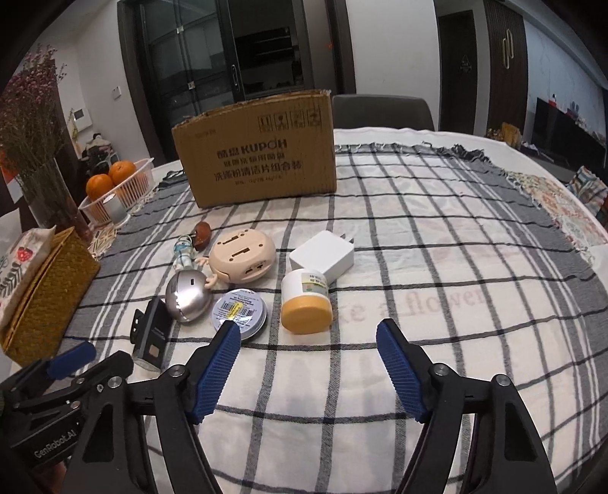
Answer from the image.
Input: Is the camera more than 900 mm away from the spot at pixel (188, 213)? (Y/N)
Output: N
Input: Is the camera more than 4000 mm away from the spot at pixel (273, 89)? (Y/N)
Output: N
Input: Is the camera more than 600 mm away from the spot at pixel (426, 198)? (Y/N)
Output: N
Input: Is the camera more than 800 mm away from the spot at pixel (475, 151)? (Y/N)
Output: N
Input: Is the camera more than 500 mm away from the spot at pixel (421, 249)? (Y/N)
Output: N
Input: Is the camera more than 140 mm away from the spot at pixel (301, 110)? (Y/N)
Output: Y
